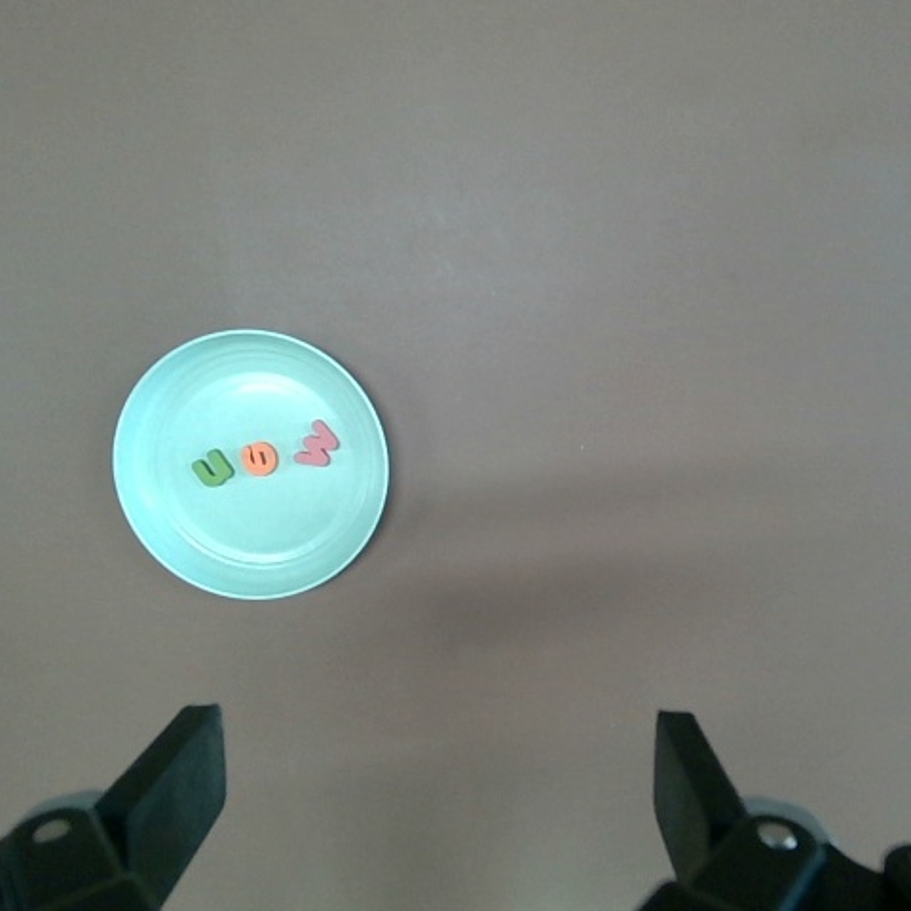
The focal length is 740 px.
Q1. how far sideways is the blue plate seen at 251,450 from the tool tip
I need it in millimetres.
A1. left by 166mm

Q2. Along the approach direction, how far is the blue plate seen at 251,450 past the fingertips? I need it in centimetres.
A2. 38.9cm

